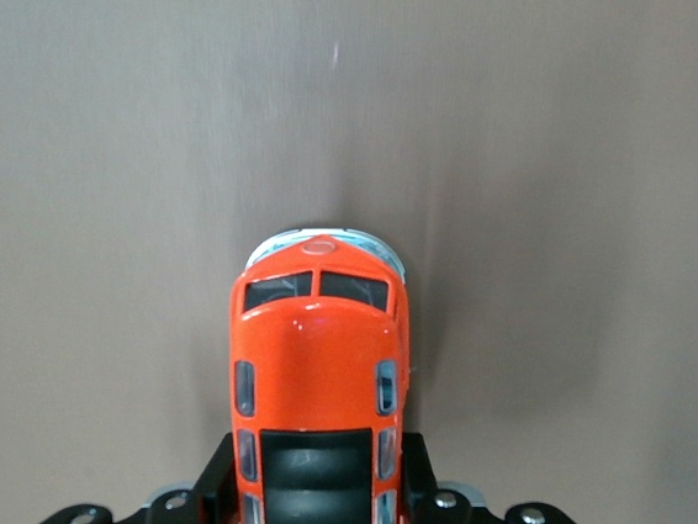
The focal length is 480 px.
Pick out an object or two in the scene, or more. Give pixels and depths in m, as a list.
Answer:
- small orange toy bus (321, 384): 0.117 m

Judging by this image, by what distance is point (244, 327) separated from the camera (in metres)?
0.118

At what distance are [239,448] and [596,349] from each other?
0.397 ft

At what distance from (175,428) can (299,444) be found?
7.2cm

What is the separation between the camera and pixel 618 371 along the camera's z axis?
0.162 metres

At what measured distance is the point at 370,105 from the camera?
14.8cm

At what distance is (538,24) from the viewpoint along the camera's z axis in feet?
0.471

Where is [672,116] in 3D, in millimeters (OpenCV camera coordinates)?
(100, -45, 148)

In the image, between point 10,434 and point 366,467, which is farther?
point 10,434

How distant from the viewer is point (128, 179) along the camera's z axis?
0.502ft

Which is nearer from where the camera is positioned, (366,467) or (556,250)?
(366,467)

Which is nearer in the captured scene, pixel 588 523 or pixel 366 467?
pixel 366 467

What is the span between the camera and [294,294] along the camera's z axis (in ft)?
0.392

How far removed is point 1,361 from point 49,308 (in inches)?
1.08

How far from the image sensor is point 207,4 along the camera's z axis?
0.144 metres

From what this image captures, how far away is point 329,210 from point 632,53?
4.07 inches

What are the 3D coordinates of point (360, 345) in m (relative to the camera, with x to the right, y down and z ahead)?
(0.003, 0.021, 0.118)

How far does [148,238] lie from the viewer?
0.156 metres
